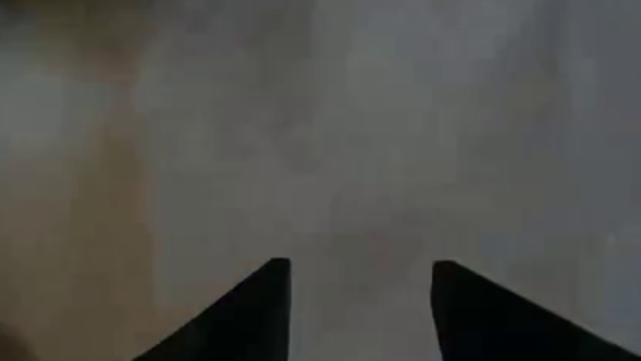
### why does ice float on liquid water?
Ice is less dense than liquid water because its molecules spread out as it freezes.

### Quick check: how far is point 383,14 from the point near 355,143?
0.044 m

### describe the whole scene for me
A dim, blurry view mostly filled by a plain grey area, with a brownish strip down the left side. Two dark pointed gripper fingers come in from the bottom edge with a gap between them.

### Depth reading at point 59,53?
0.191 m

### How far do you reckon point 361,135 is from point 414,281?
0.051 m

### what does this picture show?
A dark, out-of-focus wrist-camera view of a greyish area with a black two-finger gripper at the bottom.

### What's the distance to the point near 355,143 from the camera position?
0.169 m

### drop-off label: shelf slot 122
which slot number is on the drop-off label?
Slot 122

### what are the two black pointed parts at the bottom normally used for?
They're gripper fingers, used to grasp and hold objects.

